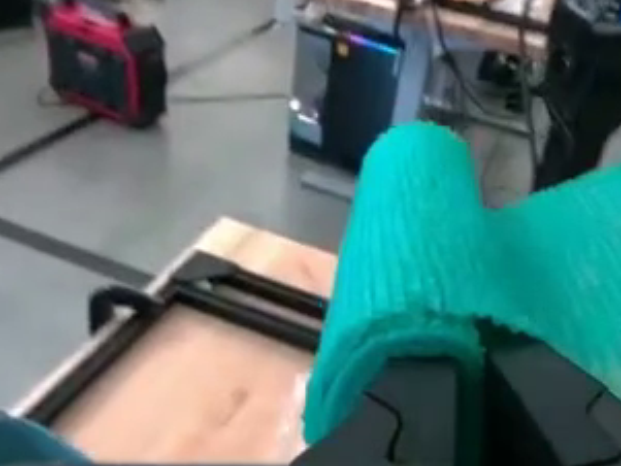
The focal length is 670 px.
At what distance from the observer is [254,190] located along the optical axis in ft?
8.186

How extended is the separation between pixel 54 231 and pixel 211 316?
58.74 inches

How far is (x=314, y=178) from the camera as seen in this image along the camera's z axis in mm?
2593

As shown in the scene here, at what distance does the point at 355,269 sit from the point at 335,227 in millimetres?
2253

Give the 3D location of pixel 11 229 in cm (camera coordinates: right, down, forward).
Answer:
(-88.5, -1.0, 211.4)

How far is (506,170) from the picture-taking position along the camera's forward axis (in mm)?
2801

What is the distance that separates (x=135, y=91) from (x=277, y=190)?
2.246 feet

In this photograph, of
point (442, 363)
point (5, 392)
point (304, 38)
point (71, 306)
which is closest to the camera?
point (442, 363)

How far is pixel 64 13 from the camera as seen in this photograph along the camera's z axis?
272.9 centimetres

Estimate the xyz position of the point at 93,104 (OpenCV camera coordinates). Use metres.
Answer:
(-0.856, -0.518, 2.786)

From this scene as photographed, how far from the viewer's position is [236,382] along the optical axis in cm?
72.1

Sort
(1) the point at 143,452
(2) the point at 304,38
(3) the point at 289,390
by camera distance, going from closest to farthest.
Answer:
1. (1) the point at 143,452
2. (3) the point at 289,390
3. (2) the point at 304,38

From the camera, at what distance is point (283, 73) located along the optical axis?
3397 millimetres

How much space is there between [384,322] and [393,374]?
1.1 centimetres

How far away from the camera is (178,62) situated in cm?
333.1

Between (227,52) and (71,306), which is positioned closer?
(71,306)

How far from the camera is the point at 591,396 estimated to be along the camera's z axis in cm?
6.9

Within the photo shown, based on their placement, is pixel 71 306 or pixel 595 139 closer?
pixel 595 139

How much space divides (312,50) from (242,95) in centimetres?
65.5

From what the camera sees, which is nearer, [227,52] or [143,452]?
[143,452]

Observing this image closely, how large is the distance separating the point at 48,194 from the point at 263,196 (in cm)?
70.3

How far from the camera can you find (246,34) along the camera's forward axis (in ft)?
12.322

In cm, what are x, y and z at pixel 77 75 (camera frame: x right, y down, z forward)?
(-91.2, -62.7, 276.0)
